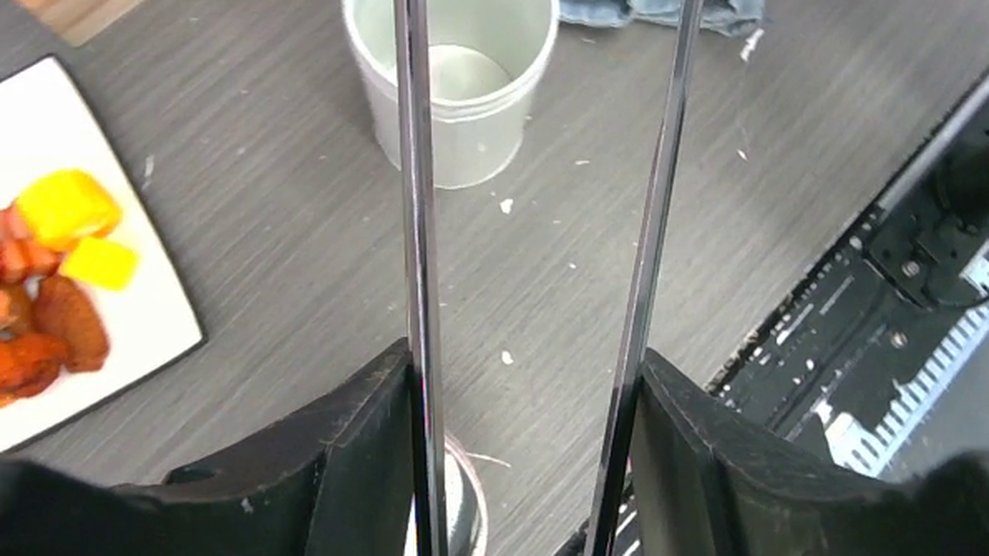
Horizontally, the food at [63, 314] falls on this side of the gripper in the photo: left
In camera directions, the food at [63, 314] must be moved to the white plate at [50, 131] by 3 centimeters left, 12 centimeters up and 2 centimeters forward.
